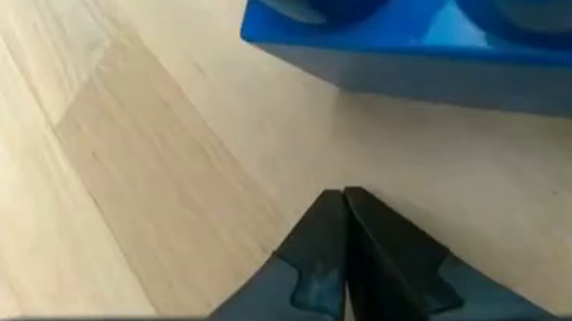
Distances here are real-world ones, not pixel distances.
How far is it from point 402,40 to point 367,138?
0.040 metres

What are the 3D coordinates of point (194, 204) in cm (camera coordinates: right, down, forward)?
(-2.3, 1.1, 12.8)

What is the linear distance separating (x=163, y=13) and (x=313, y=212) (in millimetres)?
82

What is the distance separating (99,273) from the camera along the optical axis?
5.69 inches

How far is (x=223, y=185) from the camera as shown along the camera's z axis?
123mm

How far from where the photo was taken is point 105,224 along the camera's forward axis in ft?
0.475

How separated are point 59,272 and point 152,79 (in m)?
0.065

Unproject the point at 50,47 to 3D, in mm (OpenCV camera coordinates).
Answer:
(-79, -38, 167)

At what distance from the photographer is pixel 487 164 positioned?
9.1 cm

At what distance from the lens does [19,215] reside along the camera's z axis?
0.167 metres

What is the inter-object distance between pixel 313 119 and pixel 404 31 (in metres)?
0.048

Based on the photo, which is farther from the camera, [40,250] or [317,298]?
[40,250]

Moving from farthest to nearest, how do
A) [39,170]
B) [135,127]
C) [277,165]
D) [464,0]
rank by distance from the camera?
[39,170], [135,127], [277,165], [464,0]

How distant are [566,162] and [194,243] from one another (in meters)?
0.085

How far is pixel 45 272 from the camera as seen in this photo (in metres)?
0.158

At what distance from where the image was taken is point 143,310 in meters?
0.134

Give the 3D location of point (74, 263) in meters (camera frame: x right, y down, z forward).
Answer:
(-0.062, 0.030, 0.151)

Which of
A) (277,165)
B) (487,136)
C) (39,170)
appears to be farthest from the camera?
(39,170)

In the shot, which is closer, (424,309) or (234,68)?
(424,309)

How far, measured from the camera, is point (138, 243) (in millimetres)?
137

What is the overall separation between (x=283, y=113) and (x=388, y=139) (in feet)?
0.087

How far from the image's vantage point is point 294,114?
0.114m
